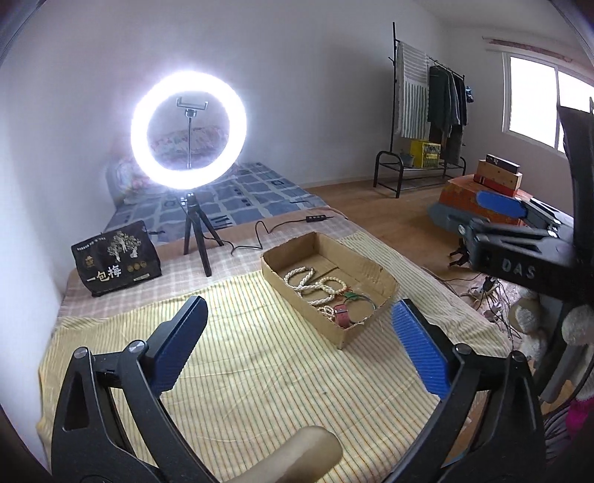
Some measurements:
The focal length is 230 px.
[request] Depth of the surface at <447, 351> from the viewer?
[reply] Roughly 0.063 m.
[request] What distance is the surface at <114, 148> from the camera at?
[reply] Roughly 0.989 m.
[request] What is the Euclidean distance between the surface at <114, 148> and the surface at <283, 323>?
[reply] Roughly 1.424 m.
[request] Is it the case that the surface at <283, 323> lies farther from the camera than the surface at <225, 224>? True or false?
[reply] False.
[request] distance the surface at <225, 224> and the surface at <447, 351>
[reply] Roughly 0.799 m.
[request] Distance from camera to the surface at <124, 321>: does it exceed 0.84 m? True or false?
[reply] False.
